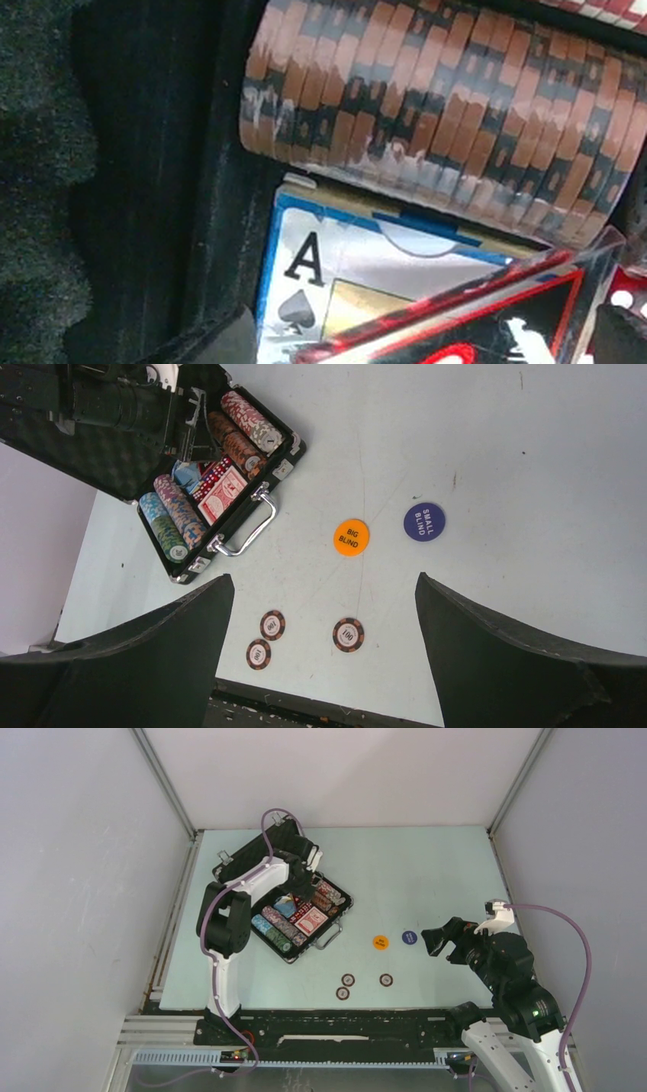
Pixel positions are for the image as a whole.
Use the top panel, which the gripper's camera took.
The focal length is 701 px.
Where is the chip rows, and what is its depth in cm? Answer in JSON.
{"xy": [453, 86], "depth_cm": 11.7}
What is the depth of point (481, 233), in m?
0.150
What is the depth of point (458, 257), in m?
0.151
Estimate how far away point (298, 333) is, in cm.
16.5
